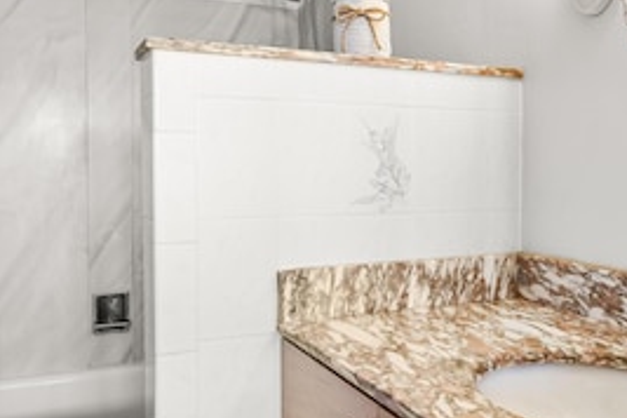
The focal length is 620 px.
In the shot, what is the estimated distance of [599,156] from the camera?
49.4 inches

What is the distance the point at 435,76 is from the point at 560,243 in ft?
1.56

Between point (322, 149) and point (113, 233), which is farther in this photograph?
point (113, 233)

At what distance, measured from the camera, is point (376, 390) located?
2.99 ft

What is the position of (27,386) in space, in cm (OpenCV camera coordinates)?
(-105, 65, 248)

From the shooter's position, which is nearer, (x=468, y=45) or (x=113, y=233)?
(x=468, y=45)

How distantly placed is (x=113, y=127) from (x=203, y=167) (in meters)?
1.58

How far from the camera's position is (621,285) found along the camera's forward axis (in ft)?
3.87

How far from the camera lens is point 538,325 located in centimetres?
121

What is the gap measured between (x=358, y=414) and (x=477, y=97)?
805 millimetres

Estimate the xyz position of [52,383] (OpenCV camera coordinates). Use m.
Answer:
(-0.97, 0.65, 2.51)

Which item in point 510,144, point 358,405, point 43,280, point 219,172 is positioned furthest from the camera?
point 43,280

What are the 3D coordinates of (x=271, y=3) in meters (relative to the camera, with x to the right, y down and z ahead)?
(-0.18, -0.94, 2.80)

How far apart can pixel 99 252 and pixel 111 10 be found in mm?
991

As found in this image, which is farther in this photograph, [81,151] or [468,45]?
[81,151]

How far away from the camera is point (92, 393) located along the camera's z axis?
2.56 metres

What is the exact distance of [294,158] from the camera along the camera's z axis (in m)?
1.28

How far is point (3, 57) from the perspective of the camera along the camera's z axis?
250 centimetres

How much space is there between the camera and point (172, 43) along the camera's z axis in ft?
3.84

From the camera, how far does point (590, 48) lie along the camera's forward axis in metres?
1.26

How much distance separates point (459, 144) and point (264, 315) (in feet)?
1.94

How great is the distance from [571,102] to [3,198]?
7.04ft

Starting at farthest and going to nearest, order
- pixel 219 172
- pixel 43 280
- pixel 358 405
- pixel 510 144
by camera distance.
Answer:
pixel 43 280 → pixel 510 144 → pixel 219 172 → pixel 358 405
